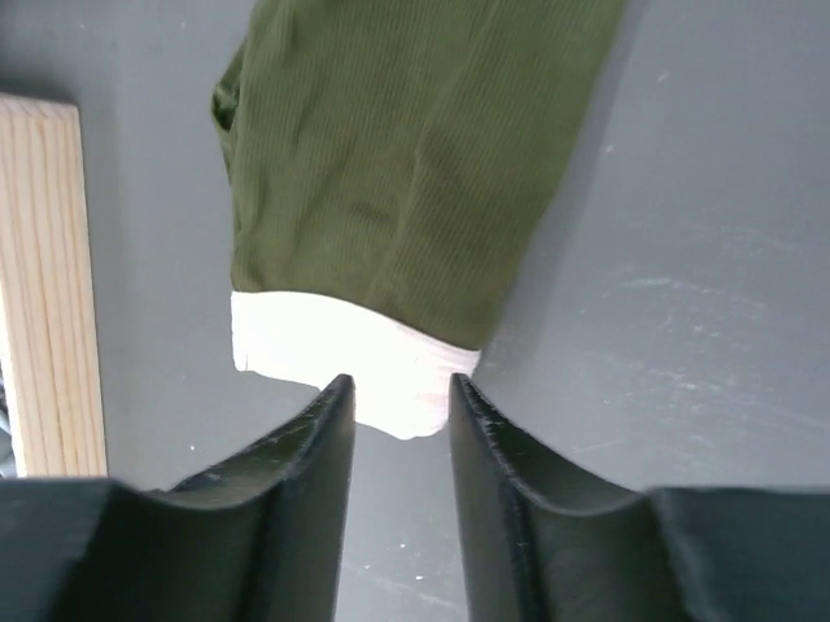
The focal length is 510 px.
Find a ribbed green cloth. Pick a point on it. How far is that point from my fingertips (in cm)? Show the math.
Where the fingertips would meet: at (402, 384), depth: about 14.9 cm
Ribbed green cloth: at (398, 135), depth: about 19.5 cm
Forward = object depth - fingertip depth = 19.5 - 14.9 = 4.6 cm
Right of the fingertips: about -0.2 cm
Down from the fingertips: about -8.9 cm
Distance = sqrt(forward^2 + right^2 + down^2) = sqrt(4.6^2 + (-0.2)^2 + (-8.9)^2) = 10.0 cm
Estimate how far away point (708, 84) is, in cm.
17.1
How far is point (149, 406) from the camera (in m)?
0.298
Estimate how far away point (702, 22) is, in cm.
16.7
